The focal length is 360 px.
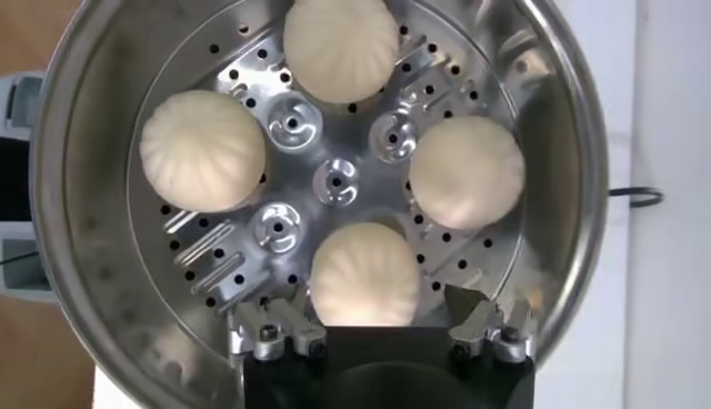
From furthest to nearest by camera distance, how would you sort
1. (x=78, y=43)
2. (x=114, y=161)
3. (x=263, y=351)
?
(x=114, y=161) → (x=78, y=43) → (x=263, y=351)

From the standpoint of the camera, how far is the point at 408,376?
13.1 centimetres

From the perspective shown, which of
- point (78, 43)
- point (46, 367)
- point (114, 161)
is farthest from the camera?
point (46, 367)

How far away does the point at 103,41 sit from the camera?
0.189m

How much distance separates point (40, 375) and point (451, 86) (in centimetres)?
143.0

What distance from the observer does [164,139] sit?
213mm

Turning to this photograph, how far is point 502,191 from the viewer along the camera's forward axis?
0.218m

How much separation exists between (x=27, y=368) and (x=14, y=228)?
0.528 metres

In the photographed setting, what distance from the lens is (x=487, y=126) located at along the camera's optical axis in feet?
0.734

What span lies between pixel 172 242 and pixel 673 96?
51.2 centimetres

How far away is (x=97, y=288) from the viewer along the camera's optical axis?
0.191 metres

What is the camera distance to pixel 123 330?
0.632 feet

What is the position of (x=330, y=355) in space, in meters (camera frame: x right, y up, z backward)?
(-0.012, -0.060, -0.145)

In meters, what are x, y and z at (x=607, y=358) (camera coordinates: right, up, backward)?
(0.288, -0.177, -0.419)

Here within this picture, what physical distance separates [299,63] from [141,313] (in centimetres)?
18.3

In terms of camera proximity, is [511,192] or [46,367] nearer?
[511,192]

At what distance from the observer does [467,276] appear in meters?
0.259

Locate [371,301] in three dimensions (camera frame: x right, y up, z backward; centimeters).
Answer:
(0.8, -6.1, -23.1)

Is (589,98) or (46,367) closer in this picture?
(589,98)

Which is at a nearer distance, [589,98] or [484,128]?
[589,98]

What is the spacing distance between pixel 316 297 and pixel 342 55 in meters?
0.159

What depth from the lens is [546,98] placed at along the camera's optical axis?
0.209 m

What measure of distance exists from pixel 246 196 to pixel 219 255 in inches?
1.99
